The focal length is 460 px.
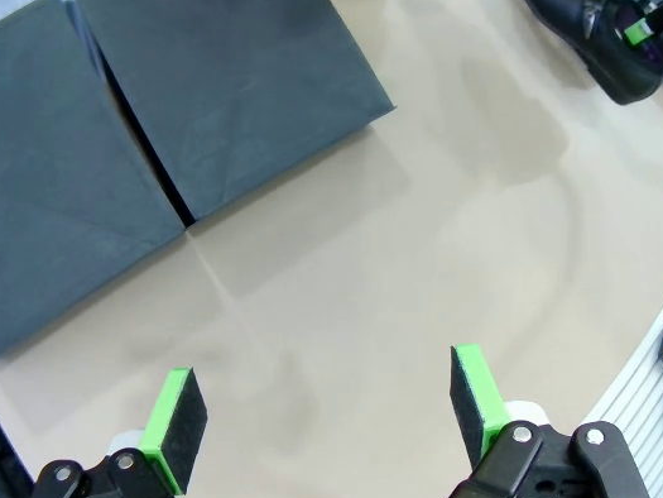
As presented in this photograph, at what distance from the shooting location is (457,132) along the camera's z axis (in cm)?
50.2

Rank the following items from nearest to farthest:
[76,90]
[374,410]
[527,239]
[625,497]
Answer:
[625,497], [76,90], [374,410], [527,239]

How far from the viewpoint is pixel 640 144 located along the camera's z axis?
0.587 m

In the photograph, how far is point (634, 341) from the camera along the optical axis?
1.617ft

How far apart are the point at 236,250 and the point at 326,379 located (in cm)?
14.2

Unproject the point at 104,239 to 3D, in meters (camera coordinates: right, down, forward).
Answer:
(-0.173, -0.007, 0.321)

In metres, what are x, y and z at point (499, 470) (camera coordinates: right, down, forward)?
(0.035, 0.046, 0.084)

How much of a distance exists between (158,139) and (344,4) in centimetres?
31.9

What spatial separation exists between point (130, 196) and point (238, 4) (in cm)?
19.6

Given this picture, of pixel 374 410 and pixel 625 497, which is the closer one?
pixel 625 497

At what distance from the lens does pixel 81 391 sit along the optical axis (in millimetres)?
348

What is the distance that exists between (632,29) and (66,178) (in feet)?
1.967

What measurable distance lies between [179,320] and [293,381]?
0.113 metres

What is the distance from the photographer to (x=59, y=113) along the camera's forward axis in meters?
0.308

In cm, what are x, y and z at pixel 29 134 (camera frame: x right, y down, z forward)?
(-23.7, -8.9, 29.8)

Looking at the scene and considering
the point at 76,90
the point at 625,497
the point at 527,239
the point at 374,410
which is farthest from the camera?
the point at 527,239

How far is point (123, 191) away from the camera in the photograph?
32.7 centimetres

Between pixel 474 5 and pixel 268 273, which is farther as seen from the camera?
pixel 474 5

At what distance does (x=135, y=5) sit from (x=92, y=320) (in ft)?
0.913

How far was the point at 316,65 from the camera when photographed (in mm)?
391

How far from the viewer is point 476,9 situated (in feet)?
1.869

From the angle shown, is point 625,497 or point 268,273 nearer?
point 625,497

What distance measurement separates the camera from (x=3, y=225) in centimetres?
29.1
